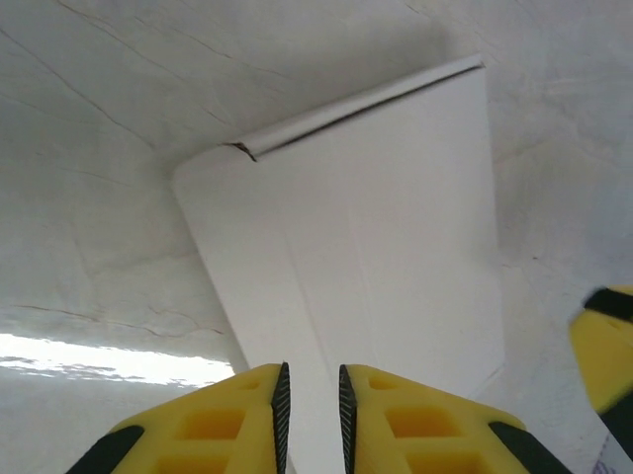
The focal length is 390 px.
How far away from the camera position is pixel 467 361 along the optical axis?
23.5 cm

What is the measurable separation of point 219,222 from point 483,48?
192 millimetres

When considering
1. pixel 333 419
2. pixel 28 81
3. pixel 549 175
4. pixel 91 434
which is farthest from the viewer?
pixel 549 175

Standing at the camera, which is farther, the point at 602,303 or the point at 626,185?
the point at 626,185

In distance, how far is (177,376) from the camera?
0.166 m

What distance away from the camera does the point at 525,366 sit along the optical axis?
0.348m

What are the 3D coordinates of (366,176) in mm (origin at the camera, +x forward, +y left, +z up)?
(157, -22, 25)

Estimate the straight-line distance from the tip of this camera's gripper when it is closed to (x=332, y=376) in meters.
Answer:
0.086

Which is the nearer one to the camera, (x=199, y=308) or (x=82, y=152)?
(x=82, y=152)

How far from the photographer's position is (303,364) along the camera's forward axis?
163mm

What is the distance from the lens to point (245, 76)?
0.503 ft

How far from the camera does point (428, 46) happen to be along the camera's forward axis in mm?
202

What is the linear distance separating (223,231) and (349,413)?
0.078m

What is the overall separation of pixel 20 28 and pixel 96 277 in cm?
8.2

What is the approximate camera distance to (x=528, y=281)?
31.5 cm

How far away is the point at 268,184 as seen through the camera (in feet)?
0.444

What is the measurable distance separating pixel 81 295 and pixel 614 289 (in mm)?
238

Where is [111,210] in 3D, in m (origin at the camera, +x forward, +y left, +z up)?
(0.138, 0.071, 0.010)

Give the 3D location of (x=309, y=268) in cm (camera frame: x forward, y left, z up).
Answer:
(15.2, 0.1, -1.2)

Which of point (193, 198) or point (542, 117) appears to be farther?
point (542, 117)

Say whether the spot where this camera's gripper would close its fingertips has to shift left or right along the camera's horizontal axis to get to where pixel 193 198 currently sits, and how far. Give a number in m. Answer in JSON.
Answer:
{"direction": "left", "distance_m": 0.039}

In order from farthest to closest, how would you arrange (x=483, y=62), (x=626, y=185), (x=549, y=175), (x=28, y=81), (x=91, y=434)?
(x=626, y=185) → (x=549, y=175) → (x=483, y=62) → (x=91, y=434) → (x=28, y=81)

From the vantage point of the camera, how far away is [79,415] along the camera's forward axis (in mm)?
148

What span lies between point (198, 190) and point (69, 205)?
46 millimetres

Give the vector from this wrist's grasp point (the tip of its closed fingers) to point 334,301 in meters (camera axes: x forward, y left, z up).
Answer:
(0.071, -0.009, 0.008)

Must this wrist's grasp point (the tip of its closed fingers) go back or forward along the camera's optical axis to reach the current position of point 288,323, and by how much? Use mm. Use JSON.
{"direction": "forward", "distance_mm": 61}

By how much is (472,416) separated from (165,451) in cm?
5.0
